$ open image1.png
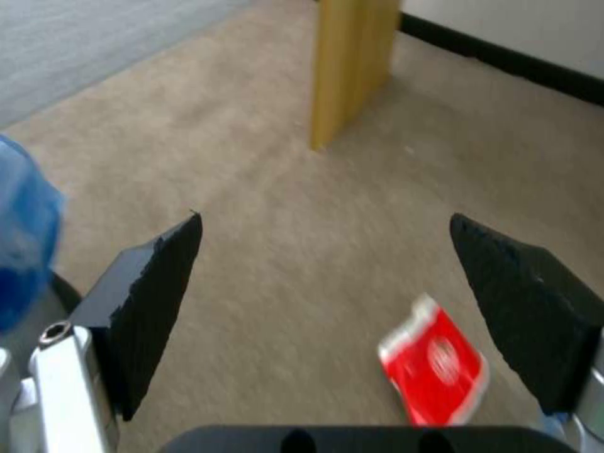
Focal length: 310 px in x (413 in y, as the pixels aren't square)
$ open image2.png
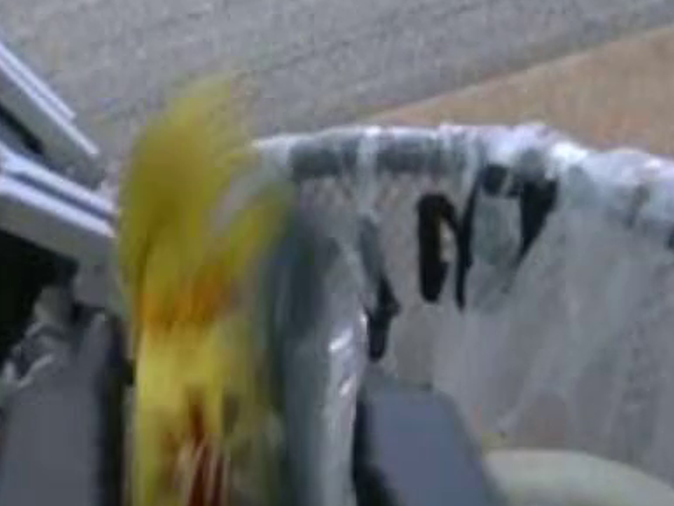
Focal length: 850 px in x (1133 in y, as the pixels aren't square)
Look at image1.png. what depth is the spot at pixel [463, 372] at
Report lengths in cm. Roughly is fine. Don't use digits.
Thirty-six centimetres.
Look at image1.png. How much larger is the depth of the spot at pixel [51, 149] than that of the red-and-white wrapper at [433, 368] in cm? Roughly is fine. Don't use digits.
Twenty-seven centimetres.
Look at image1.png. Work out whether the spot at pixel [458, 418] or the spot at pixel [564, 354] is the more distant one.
The spot at pixel [458, 418].
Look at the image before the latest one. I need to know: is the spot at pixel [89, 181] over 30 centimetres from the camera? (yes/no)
Yes.
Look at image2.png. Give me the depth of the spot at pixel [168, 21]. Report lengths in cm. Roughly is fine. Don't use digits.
Ninety-one centimetres.
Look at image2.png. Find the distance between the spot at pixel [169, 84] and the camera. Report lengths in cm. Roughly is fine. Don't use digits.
Eighty-three centimetres.
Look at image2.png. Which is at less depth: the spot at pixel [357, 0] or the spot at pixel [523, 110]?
The spot at pixel [523, 110].
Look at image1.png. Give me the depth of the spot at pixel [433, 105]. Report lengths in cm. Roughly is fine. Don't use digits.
Seventy-eight centimetres.
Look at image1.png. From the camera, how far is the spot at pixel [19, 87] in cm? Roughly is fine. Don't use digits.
Seventy-six centimetres.
